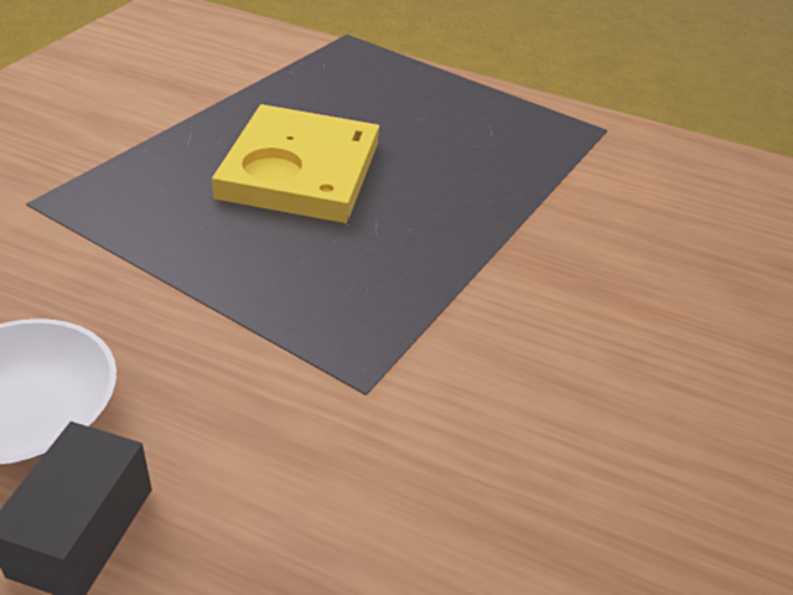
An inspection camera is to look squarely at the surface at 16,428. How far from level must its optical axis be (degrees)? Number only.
90
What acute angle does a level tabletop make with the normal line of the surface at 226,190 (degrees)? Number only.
0
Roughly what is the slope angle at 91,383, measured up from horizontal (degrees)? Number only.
37
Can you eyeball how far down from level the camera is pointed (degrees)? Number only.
42
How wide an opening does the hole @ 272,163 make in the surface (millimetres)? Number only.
43
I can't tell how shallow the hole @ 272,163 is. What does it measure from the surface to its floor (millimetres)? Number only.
9
